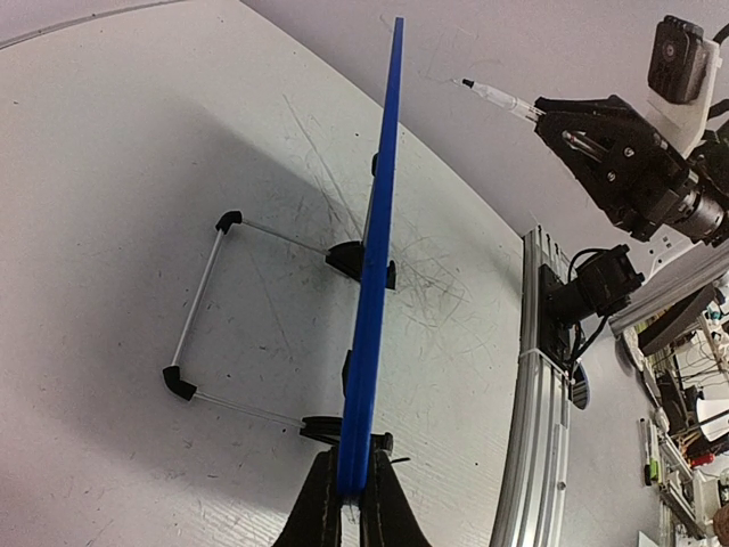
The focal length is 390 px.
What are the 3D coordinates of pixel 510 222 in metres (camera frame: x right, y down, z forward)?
(0.295, -0.082, 0.690)

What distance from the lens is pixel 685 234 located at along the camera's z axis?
250 mm

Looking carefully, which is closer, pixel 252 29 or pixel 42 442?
pixel 42 442

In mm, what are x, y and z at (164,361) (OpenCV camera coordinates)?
(-126, 63, 230)

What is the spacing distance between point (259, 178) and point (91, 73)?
0.223 meters

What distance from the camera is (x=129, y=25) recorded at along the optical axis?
37.5cm

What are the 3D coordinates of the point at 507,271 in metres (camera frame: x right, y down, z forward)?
(0.235, 0.008, 0.565)

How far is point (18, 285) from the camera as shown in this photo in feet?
0.623

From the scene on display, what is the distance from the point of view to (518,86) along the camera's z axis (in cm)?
53.7

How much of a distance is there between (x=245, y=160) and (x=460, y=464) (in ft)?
1.192

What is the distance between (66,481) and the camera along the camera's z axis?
15.5 cm

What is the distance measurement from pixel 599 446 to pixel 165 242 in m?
0.648

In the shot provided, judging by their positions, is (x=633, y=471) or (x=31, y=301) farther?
(x=633, y=471)

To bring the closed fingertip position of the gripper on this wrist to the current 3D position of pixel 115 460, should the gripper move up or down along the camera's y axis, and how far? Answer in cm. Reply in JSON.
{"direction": "down", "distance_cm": 6.3}

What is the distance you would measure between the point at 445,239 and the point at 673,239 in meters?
0.330

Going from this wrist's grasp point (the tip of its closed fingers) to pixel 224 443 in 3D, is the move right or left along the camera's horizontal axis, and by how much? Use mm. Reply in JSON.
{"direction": "left", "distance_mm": 85}

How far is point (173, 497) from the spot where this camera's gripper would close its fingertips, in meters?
0.169

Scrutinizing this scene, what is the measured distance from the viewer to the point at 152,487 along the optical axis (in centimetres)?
18.4

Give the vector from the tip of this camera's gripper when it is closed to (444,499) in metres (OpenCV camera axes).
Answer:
(0.079, 0.153, 0.199)

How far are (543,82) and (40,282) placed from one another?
0.672 meters

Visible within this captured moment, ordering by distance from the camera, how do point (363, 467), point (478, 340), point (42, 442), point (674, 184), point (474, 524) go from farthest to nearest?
point (478, 340) → point (474, 524) → point (674, 184) → point (42, 442) → point (363, 467)

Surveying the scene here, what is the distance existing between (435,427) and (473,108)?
1.643ft

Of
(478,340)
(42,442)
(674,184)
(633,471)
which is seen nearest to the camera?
(42,442)

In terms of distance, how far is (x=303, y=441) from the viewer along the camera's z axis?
25.7 centimetres

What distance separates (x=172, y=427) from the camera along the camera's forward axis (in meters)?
0.211

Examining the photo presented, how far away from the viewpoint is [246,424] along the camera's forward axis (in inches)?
9.48

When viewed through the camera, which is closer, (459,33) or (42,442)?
(42,442)
